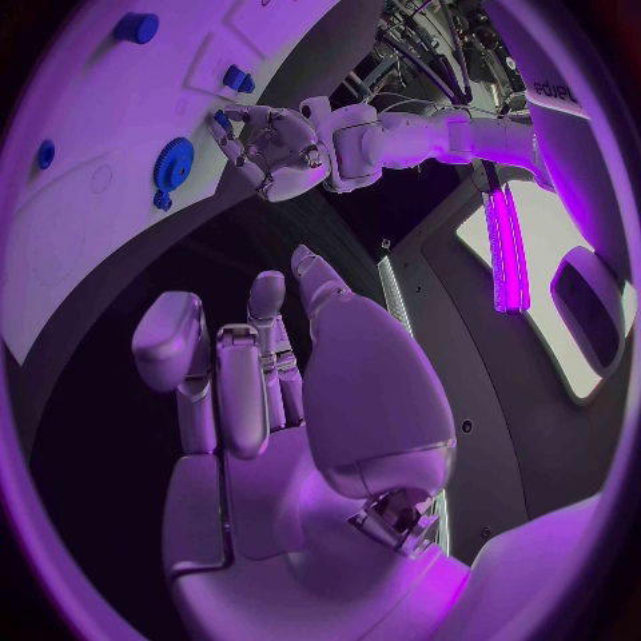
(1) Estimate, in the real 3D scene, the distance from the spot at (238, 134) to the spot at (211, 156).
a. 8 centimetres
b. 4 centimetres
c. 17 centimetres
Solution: a.
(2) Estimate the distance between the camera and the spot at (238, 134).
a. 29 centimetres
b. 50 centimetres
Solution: a.
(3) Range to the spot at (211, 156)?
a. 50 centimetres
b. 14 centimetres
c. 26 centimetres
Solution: c.
